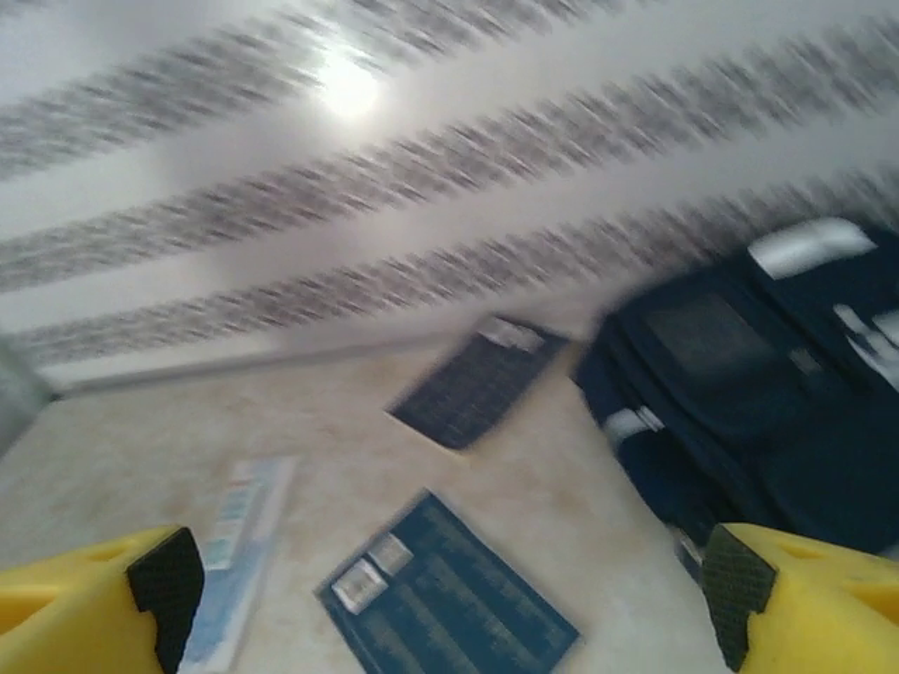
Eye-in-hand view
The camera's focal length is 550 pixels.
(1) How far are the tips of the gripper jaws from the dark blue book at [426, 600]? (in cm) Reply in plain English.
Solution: Estimated at 36.2 cm.
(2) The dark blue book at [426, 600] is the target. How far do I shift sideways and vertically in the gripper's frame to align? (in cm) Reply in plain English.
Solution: Shift 1.8 cm to the left and 28.5 cm down.
